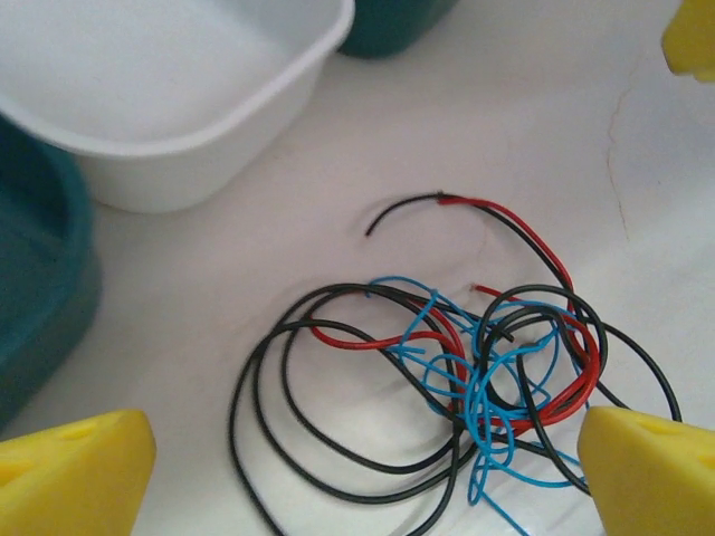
> In the wrist view, how should the gripper be shifted to sit in line with the ribbed white plastic tub at 164,94?
That's 106 mm to the left and 55 mm up.
> In the wrist view, how should the gripper be shifted to sit in line with the teal bin at 388,25?
That's 14 mm to the right and 89 mm up.
> How much reach is still needed along the approach axis to get level with the ribbed white plastic tub at 164,94?
Around 178 mm to go.
> find the forward offset of the teal bin at 388,25 from the fingertips along the gripper's pointing direction
215 mm forward.
